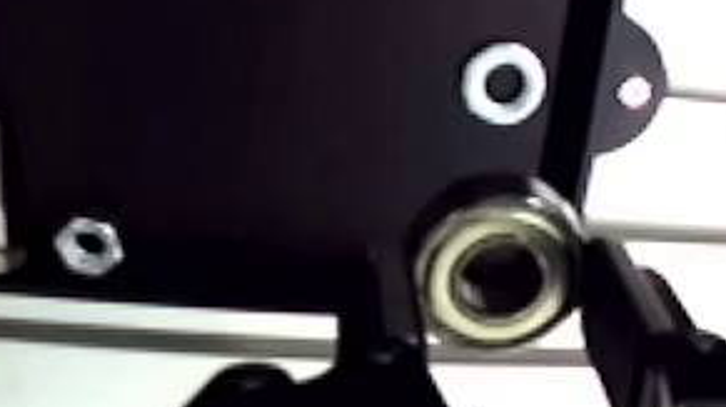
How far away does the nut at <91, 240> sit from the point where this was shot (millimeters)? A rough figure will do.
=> 279
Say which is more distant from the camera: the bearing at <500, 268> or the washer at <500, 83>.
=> washer
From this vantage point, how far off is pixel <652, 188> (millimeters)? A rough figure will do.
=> 300
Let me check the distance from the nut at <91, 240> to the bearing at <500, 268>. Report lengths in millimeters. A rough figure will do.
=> 146
